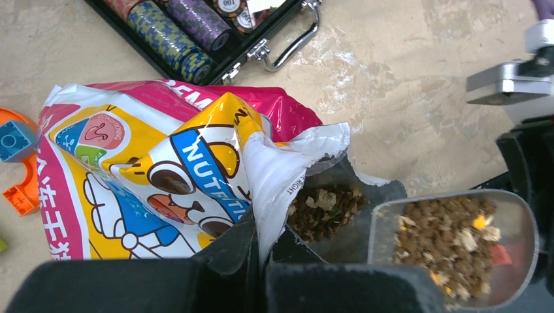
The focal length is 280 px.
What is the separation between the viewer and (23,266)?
311 millimetres

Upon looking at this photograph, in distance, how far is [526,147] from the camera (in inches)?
8.94

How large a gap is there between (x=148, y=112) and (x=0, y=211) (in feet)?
1.001

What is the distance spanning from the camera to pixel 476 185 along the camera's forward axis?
1.338 ft

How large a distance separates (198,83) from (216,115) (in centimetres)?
21.5

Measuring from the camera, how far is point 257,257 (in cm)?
8.0

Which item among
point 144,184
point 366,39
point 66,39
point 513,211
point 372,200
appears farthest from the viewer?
point 366,39

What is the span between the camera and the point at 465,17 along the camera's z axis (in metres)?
0.419

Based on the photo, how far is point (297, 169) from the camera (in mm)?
101

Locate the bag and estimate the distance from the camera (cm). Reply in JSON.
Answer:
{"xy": [150, 157], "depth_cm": 12.4}

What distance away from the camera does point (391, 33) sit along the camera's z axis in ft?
1.307

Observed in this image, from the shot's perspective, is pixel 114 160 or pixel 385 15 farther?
pixel 385 15

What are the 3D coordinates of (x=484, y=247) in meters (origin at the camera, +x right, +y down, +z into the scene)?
(0.154, 0.067, 0.210)

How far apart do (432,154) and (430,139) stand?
2.2 centimetres

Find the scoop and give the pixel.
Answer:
(383, 228)

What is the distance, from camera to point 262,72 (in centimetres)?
36.6

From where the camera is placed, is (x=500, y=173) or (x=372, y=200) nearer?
(x=372, y=200)

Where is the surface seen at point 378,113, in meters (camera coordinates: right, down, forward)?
(0.135, -0.064, 0.389)

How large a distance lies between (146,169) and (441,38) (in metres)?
0.451
